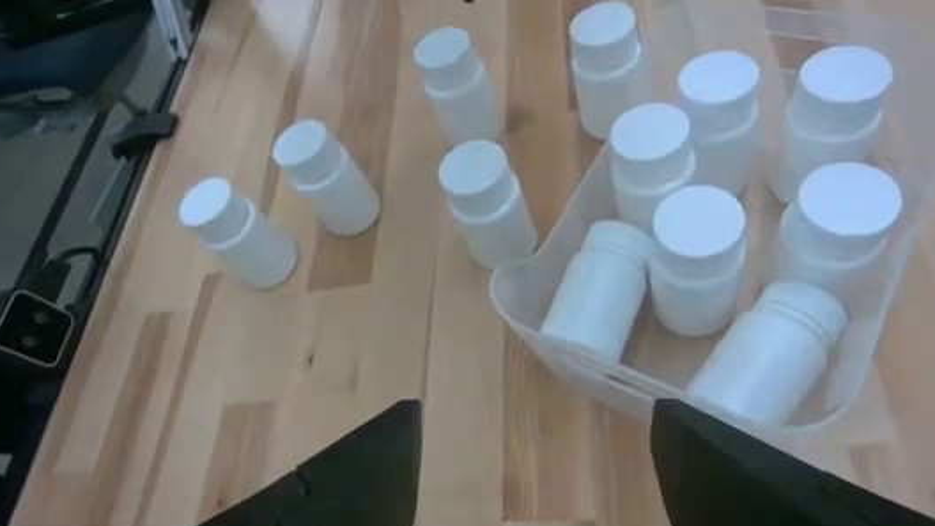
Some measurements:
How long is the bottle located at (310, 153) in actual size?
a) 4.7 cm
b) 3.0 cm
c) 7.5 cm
c
